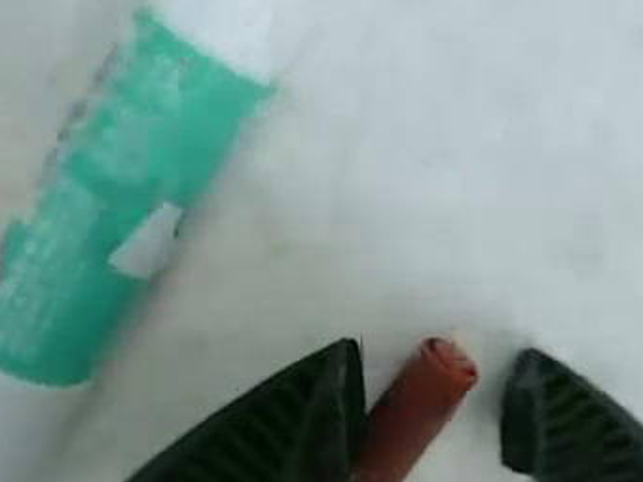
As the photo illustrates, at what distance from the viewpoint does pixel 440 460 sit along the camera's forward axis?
15.5 centimetres

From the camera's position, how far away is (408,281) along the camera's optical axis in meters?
0.149

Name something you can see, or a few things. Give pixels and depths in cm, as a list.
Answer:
- green-and-white tube (109, 241): 13.9 cm
- red pen (420, 391): 12.7 cm

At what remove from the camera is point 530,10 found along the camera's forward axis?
135mm

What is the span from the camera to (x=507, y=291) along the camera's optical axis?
0.146 metres

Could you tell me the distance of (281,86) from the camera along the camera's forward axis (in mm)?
145

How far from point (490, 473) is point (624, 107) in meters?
0.070

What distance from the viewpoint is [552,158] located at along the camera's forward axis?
0.140m

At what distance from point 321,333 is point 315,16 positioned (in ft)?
0.181

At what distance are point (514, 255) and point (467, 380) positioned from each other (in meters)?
0.028

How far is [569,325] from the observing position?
146mm

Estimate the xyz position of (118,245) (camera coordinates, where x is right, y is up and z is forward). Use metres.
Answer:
(-0.032, -0.001, 0.140)

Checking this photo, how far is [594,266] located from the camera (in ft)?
0.468

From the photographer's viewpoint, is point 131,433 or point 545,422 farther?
point 131,433

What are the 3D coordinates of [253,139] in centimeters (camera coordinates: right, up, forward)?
(-1.2, 1.7, 14.8)

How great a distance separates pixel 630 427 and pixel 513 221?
0.145ft
